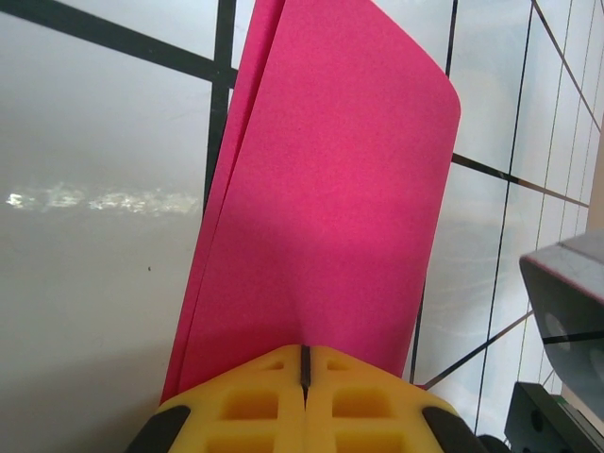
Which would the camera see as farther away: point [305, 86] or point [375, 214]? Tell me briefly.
That's point [375, 214].
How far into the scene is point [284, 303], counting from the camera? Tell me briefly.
That's 91 millimetres.
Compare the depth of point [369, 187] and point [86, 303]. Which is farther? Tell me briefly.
Point [369, 187] is deeper.
